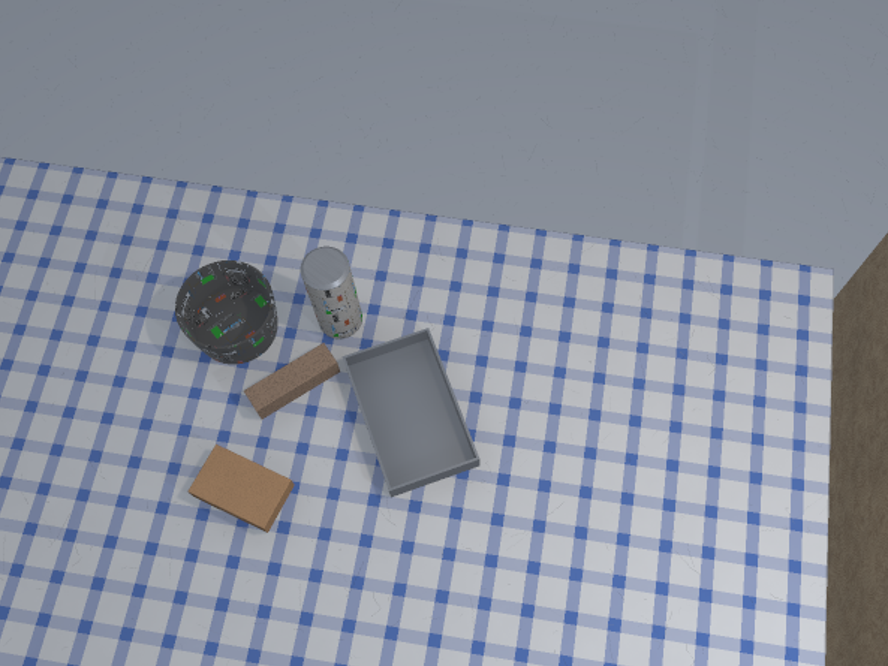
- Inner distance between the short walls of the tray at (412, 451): 16 centimeters
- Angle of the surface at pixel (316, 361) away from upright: 90 deg
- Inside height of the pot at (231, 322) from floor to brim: 5 centimeters
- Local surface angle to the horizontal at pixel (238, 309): 0 deg
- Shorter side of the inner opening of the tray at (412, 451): 10 centimeters
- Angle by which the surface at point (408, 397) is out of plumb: 90 deg
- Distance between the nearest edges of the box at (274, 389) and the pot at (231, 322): 4 centimeters
